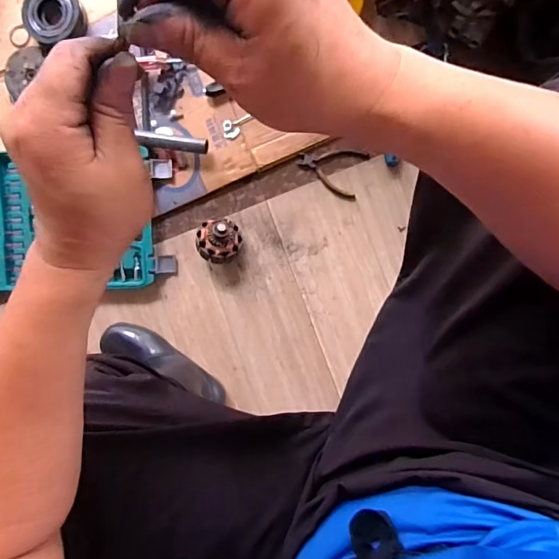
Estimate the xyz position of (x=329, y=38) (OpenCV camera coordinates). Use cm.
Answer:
(2.1, -10.2, 19.5)

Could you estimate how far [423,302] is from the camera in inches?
19.13

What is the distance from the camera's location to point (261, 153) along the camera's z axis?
789 millimetres

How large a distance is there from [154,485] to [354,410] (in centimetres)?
22.5

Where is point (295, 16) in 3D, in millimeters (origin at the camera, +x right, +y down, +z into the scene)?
(6, -106, 184)

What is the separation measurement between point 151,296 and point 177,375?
0.175 m

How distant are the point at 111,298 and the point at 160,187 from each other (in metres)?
0.225

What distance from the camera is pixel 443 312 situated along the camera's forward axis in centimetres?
45.0

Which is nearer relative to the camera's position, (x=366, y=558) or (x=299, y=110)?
(x=299, y=110)

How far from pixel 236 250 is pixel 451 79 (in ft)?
1.883

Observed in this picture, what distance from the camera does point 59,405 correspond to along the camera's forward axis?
0.902 feet

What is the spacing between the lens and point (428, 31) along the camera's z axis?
0.762 meters

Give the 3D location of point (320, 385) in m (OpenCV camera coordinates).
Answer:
(0.070, 0.185, 0.808)

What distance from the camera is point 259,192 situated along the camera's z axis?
0.808 meters

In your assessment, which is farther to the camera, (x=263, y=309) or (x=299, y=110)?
(x=263, y=309)

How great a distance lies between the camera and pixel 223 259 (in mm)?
765

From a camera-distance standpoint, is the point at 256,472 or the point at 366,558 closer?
the point at 366,558

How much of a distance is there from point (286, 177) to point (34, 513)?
0.639 metres

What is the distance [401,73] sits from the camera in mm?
216

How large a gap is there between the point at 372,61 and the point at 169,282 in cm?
66.7

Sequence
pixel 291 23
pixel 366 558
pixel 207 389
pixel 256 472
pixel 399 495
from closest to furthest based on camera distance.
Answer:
1. pixel 291 23
2. pixel 366 558
3. pixel 399 495
4. pixel 256 472
5. pixel 207 389

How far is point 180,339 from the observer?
824mm

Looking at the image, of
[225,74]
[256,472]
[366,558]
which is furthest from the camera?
[256,472]
